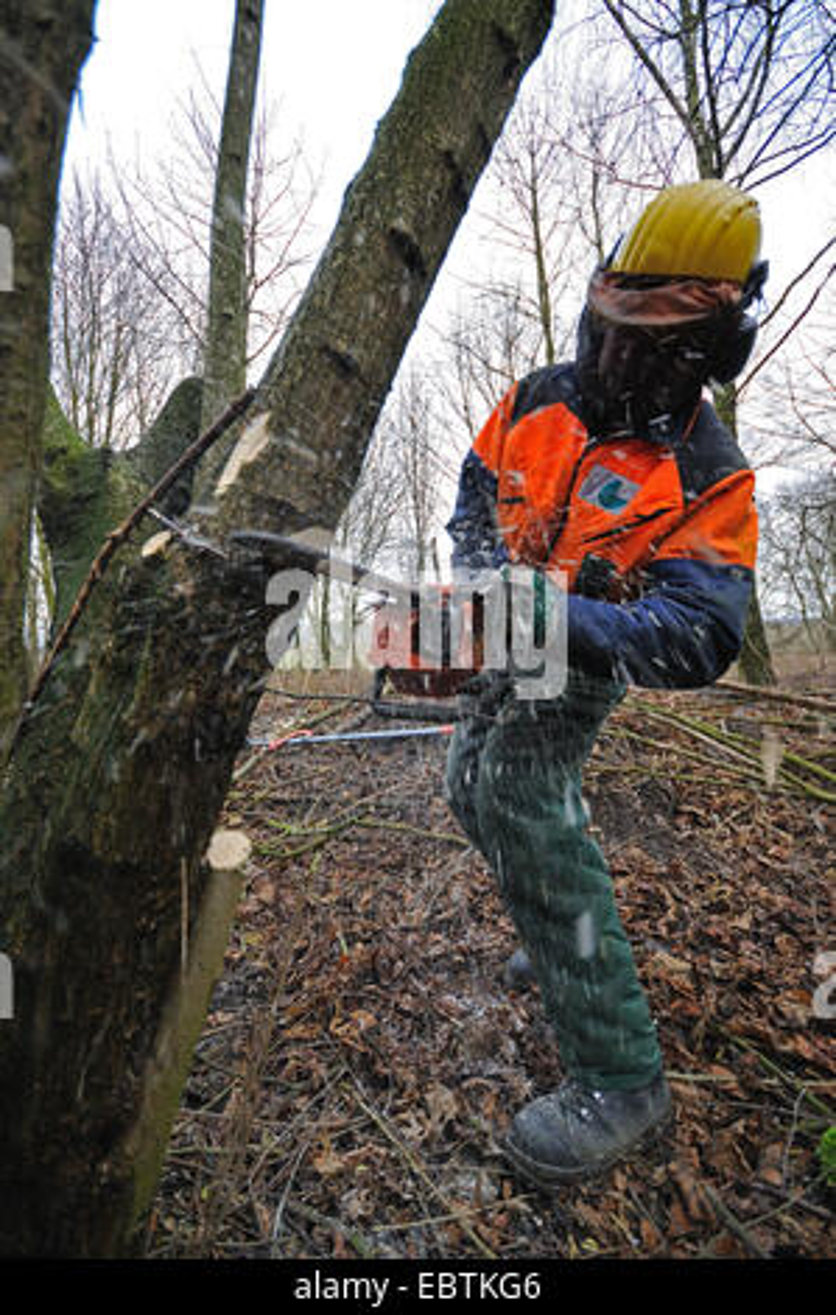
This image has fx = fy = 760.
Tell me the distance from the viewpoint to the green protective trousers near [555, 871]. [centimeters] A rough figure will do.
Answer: approx. 132 cm
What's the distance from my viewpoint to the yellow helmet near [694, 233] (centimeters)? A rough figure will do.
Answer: approx. 125 cm
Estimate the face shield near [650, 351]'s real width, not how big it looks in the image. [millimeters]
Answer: approx. 235 mm
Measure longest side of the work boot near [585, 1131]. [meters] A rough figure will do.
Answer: approx. 0.29 m
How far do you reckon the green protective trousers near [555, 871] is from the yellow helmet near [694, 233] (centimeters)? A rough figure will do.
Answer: approx. 109 cm
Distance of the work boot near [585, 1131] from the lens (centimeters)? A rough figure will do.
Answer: approx. 127 cm
